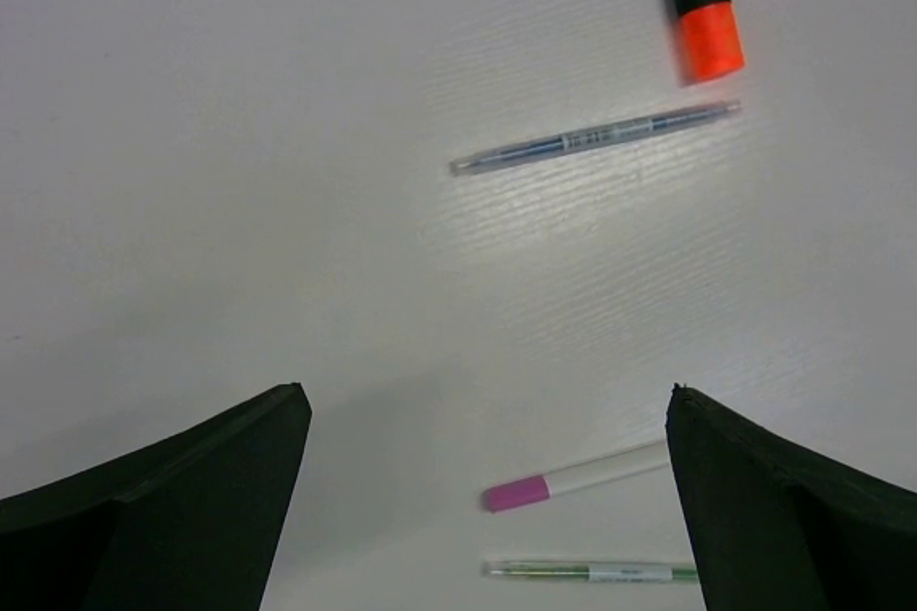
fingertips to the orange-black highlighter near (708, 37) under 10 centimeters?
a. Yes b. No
b

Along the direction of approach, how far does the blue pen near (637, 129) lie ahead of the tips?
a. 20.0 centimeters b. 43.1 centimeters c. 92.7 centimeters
a

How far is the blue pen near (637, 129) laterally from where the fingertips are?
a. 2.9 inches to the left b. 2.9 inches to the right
b

